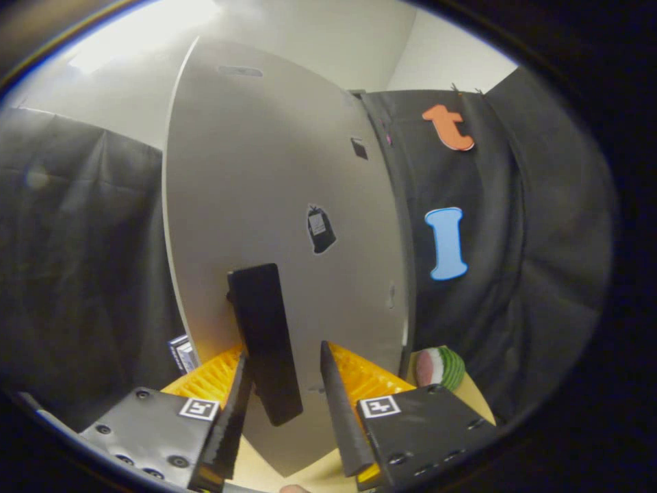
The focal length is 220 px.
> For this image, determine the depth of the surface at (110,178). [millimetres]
509 millimetres or so.
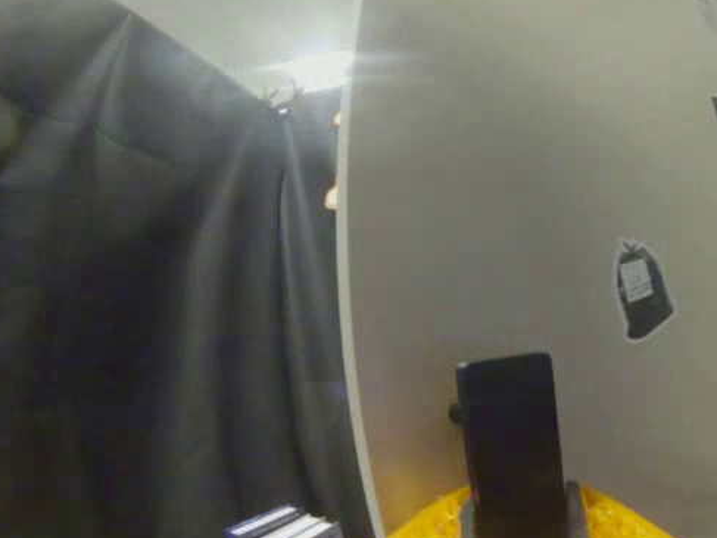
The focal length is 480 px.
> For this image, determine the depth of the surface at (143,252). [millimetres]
864 millimetres or so.
